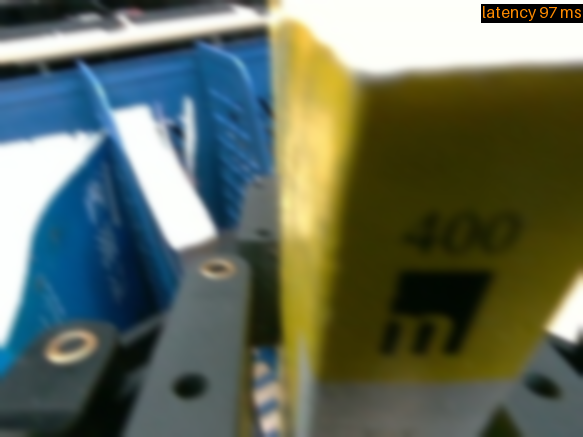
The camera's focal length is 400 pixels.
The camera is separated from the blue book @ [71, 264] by 18.9 cm.
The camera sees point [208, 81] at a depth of 29.7 cm.
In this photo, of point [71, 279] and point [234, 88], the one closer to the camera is point [71, 279].
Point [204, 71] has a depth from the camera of 29.4 cm.
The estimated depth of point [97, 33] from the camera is 140.7 cm.
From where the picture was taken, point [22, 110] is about 25.1 cm away.
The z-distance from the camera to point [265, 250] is 8.9 cm.
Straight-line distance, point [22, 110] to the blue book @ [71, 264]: 13.0 cm.
